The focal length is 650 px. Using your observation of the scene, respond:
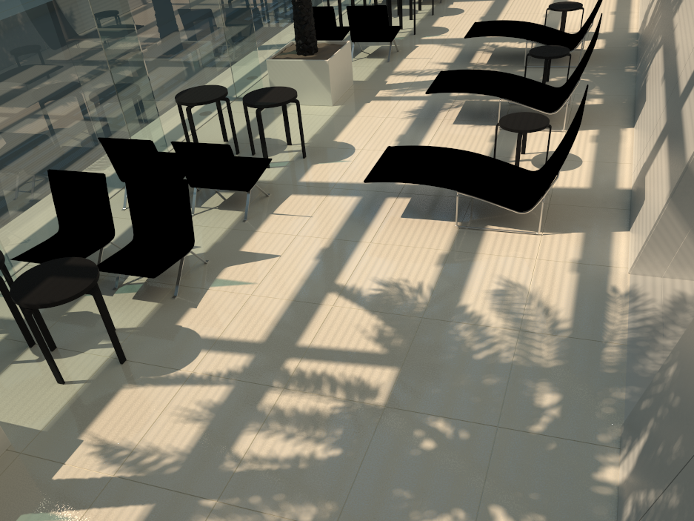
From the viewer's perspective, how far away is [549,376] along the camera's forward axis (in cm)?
482

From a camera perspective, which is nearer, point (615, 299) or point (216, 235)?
point (615, 299)

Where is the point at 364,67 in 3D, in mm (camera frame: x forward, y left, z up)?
(11834, -298, 3240)

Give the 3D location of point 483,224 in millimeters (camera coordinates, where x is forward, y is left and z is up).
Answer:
(6875, -1407, 358)

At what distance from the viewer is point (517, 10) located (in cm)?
1411

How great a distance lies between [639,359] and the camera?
4909 mm

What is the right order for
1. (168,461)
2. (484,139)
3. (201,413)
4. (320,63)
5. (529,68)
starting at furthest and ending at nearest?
(529,68)
(320,63)
(484,139)
(201,413)
(168,461)

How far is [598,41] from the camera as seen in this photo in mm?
11892

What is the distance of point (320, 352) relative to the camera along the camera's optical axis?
17.3 ft

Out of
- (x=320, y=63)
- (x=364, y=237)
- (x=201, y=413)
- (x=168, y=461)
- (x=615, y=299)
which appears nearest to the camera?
(x=168, y=461)

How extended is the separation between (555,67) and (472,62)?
137 cm

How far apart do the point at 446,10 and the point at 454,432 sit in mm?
12083

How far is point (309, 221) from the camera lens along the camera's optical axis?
23.7 ft

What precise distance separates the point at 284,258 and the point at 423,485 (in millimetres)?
3189

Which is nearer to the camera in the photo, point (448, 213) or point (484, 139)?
point (448, 213)

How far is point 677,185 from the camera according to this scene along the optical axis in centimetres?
539

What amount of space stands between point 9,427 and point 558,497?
404 centimetres

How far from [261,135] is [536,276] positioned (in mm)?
4011

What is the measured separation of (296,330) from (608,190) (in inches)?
155

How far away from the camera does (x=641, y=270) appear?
583 cm

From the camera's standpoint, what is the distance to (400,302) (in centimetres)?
580

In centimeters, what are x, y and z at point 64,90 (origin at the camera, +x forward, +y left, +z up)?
(740, 306, 181)
